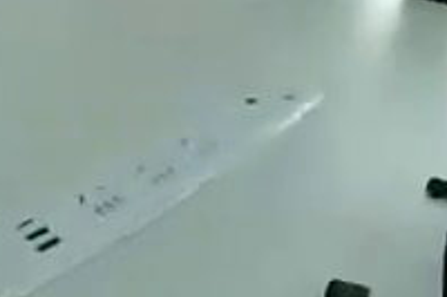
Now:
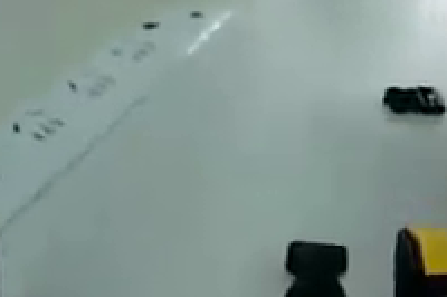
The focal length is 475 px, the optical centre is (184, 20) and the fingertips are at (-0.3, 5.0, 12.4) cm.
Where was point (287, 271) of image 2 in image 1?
out of view
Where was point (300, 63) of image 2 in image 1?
[368, 146]
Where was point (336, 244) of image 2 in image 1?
[363, 284]
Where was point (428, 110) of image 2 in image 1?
out of view
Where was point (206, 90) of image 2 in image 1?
[271, 175]
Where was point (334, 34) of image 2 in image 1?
[402, 124]
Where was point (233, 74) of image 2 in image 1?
[299, 159]
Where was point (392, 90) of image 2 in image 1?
[434, 180]
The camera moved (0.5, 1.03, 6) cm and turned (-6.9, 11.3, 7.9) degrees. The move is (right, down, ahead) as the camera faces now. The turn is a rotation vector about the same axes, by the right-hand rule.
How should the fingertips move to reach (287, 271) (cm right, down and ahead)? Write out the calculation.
In image 1: out of view, so can't triangulate
Estimated depth: about 13.4 cm
Right of the camera: about 3.3 cm
Down from the camera: about 8.0 cm
Offset = (right, down, depth) - fingertips = (3.3, 8.0, 13.4) - (-0.3, 5.0, 12.4) = (3.6, 3.0, 1.0) cm
Between the fingers? no
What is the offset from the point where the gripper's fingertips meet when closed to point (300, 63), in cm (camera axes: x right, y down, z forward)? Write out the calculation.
In image 1: (368, 146)
Lens distortion: too large to triangulate
Estimated depth: about 26.1 cm
Right of the camera = (x - centre x) * depth / focal length = (300 - 184) * 26.1 / 475 = 6.4 cm
Down from the camera = (y - centre y) * depth / focal length = (63 - 20) * 26.1 / 475 = 2.4 cm
Offset = (right, down, depth) - fingertips = (6.4, 2.4, 26.1) - (-0.3, 5.0, 12.4) = (6.7, -2.6, 13.7) cm
Between the fingers? no
